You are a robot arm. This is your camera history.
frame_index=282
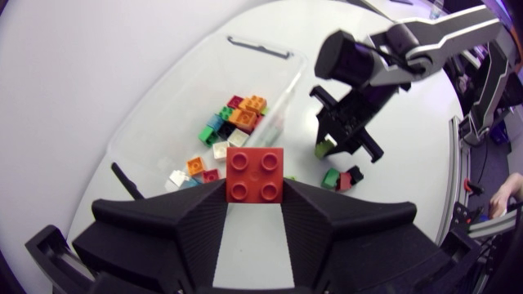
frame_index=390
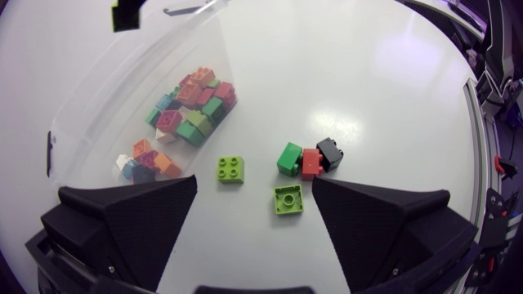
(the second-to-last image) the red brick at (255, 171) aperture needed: 1.2 inches
